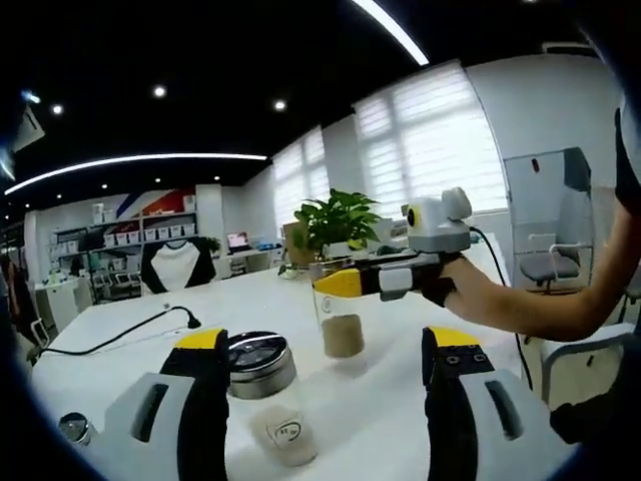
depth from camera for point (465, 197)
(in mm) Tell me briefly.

194mm, roughly.

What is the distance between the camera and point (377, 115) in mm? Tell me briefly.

About 2390mm.

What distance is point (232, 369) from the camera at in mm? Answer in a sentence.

The camera is 91mm from point (232, 369).

